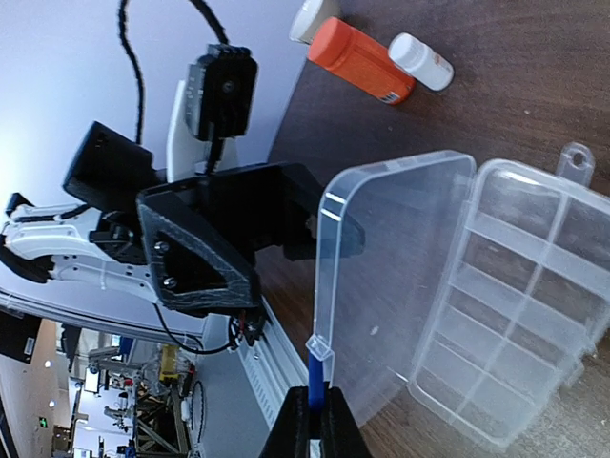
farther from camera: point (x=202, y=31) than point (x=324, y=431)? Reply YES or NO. YES
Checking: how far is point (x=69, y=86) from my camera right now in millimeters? 493
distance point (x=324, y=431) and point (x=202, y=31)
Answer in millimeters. 724
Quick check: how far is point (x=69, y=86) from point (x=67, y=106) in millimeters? 42
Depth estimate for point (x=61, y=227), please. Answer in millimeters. 293
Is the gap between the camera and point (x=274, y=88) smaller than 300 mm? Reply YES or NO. NO
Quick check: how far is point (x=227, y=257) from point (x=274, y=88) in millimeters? 623
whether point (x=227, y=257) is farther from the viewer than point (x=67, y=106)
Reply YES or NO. NO
